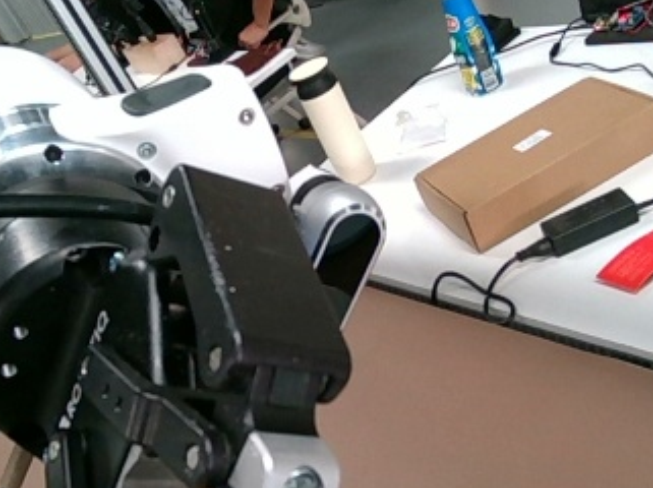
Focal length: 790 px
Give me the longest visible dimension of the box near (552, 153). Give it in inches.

12.5

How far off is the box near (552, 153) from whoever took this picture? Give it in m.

1.042

